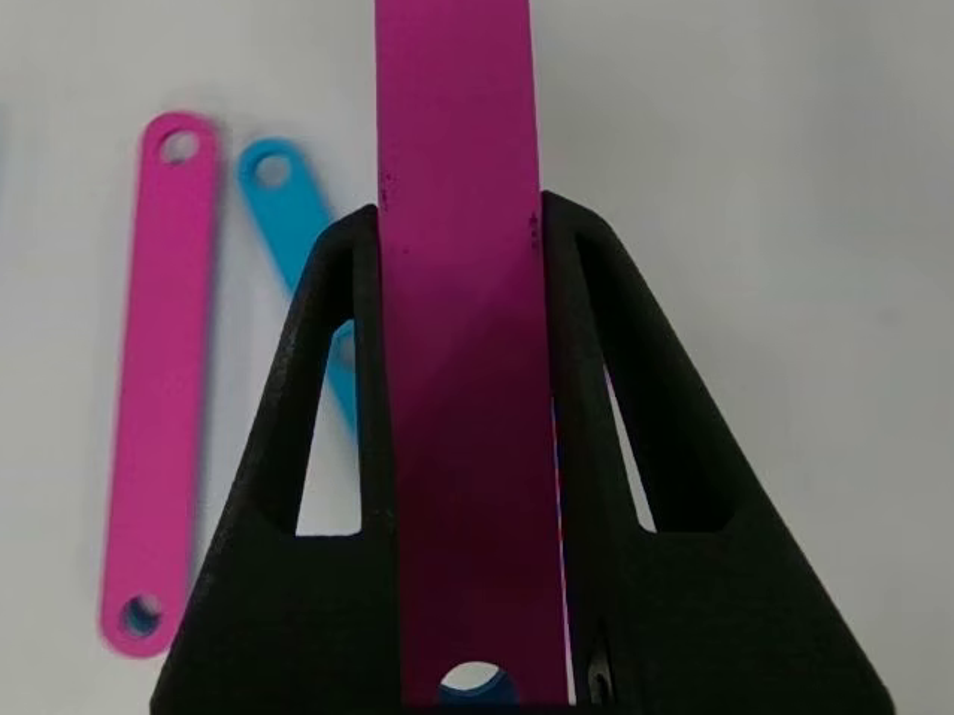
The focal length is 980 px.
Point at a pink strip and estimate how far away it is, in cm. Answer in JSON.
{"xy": [173, 230], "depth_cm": 23.9}
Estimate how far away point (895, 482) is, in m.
0.228
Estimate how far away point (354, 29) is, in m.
0.259
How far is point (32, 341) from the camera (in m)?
0.248
